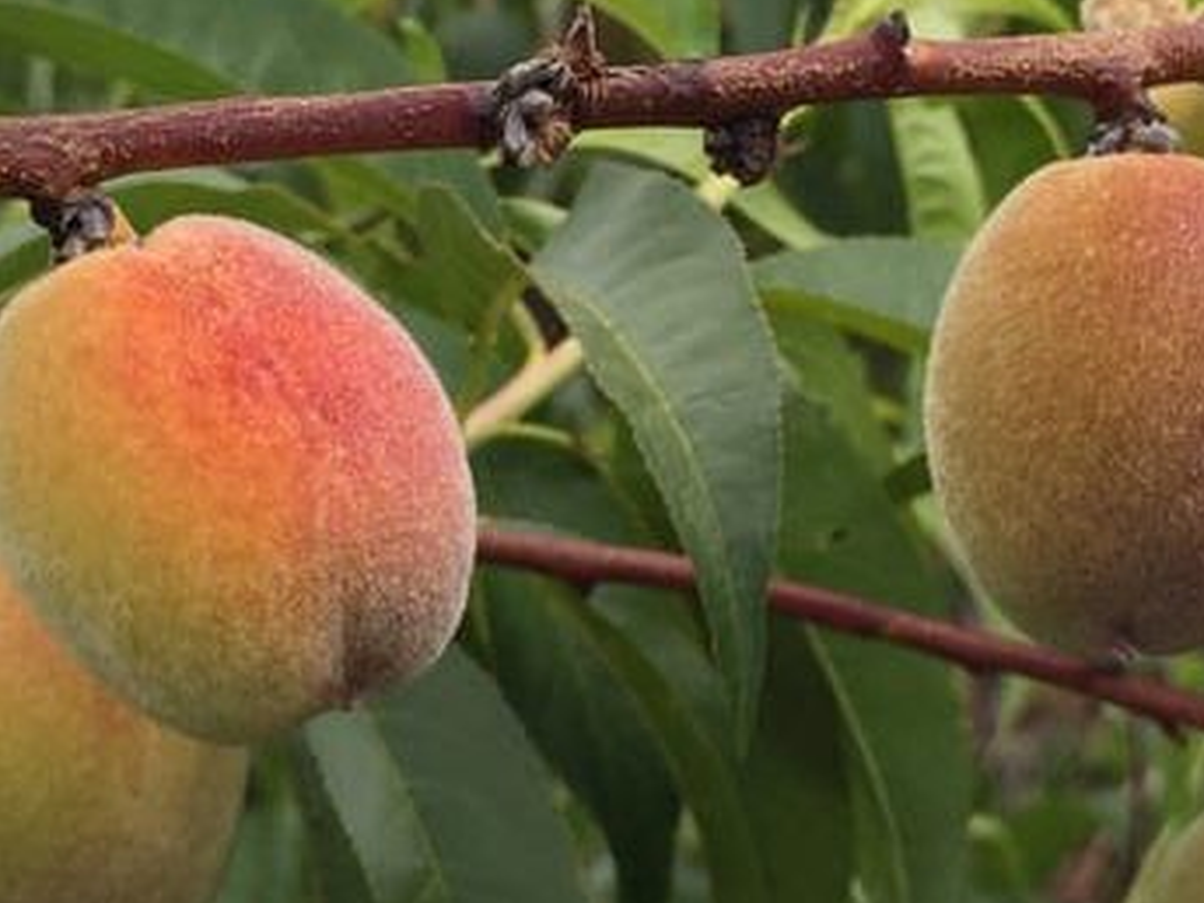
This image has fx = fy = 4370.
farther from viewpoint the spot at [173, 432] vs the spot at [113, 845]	spot at [113, 845]
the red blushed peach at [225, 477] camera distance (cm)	38.5
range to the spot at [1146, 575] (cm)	41.5
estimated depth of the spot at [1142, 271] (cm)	40.9
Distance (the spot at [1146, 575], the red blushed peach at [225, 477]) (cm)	9.0
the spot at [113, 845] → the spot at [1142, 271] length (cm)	12.8
